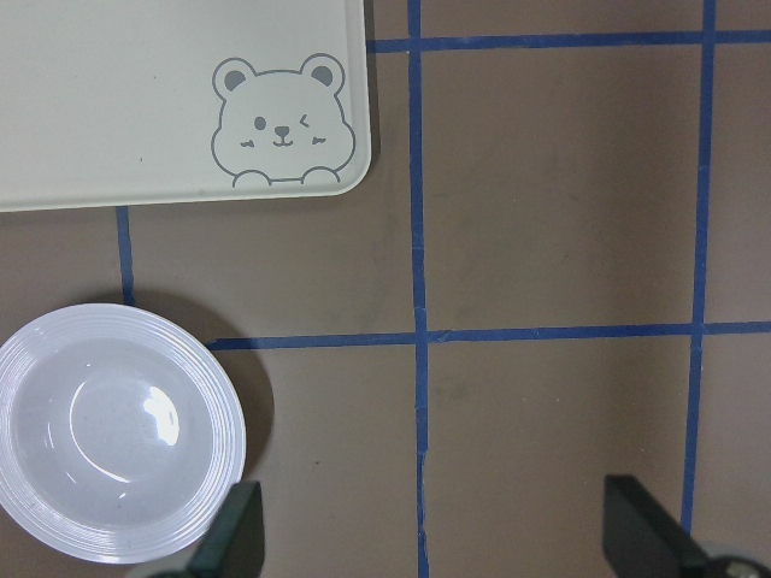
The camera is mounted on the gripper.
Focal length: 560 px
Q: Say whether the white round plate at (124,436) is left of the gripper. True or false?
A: true
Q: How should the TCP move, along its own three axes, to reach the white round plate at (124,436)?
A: 240 mm to the left / 98 mm down / 312 mm forward
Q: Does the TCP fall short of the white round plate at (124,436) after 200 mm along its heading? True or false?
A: true
